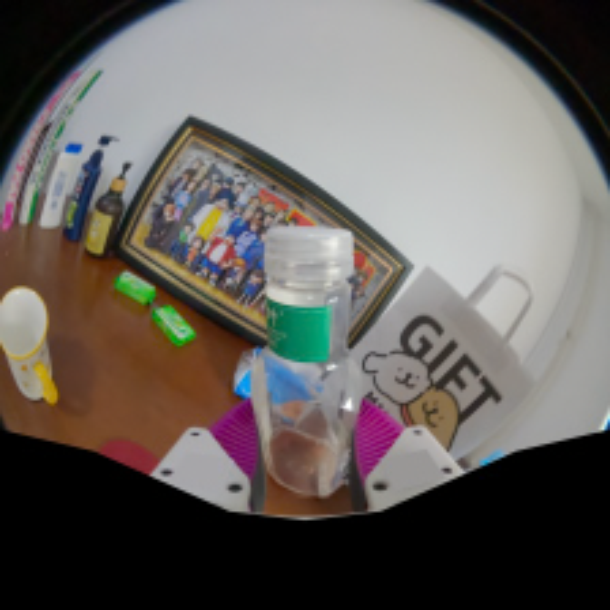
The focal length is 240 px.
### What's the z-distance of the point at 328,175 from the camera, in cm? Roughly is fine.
around 46 cm

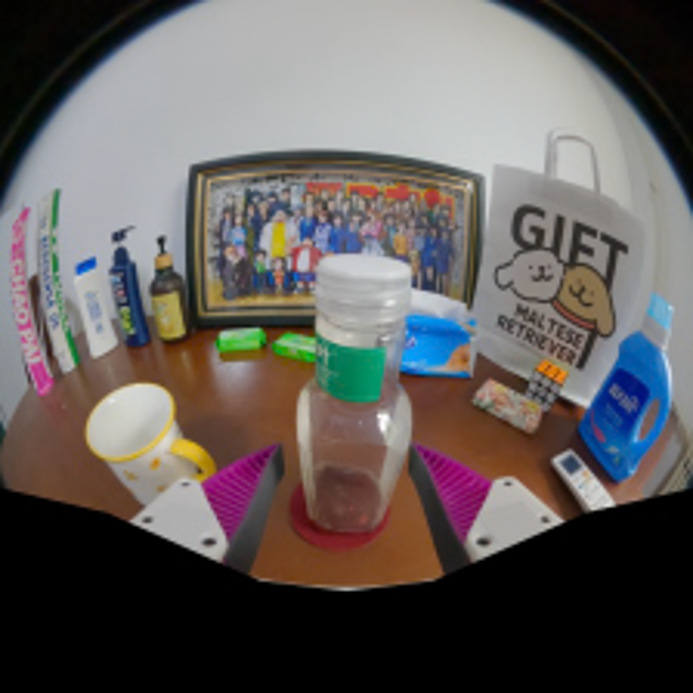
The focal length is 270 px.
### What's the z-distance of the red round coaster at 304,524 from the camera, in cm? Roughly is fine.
around 19 cm

